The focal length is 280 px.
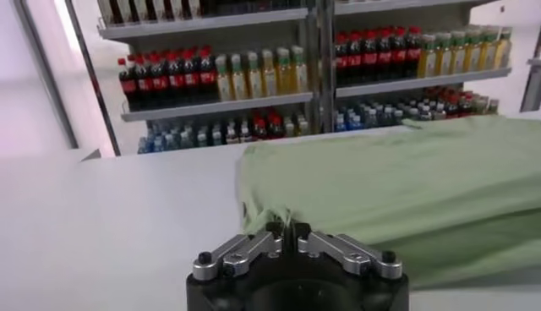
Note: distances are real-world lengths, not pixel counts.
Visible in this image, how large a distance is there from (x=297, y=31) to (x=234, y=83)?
0.50 metres

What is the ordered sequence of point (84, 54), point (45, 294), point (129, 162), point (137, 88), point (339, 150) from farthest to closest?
1. point (137, 88)
2. point (84, 54)
3. point (129, 162)
4. point (339, 150)
5. point (45, 294)

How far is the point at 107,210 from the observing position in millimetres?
366

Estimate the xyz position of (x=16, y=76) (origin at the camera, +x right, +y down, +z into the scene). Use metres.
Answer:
(-1.625, -0.533, 1.769)

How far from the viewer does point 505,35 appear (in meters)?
1.29

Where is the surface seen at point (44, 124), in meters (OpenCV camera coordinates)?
(-1.555, -0.242, 1.898)

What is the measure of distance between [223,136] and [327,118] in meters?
0.52

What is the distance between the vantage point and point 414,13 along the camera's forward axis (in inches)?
59.89

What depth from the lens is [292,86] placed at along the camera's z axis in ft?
4.29

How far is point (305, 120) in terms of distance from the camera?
1.43 meters

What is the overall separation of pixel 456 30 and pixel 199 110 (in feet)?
4.18

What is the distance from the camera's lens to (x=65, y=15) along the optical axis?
170.2 centimetres

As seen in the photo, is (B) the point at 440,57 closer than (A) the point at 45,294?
No

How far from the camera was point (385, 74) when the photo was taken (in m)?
1.33

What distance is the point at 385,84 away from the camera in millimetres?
1295

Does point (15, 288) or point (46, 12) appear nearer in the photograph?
point (15, 288)

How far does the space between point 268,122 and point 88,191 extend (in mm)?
1054

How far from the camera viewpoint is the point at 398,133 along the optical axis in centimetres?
49.7

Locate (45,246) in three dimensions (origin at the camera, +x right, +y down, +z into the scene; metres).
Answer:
(-0.251, 0.096, 0.307)

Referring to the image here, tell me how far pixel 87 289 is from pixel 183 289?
0.290ft

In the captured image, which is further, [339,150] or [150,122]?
[150,122]

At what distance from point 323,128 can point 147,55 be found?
2.961 ft

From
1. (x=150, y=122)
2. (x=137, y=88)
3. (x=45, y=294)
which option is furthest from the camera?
(x=150, y=122)
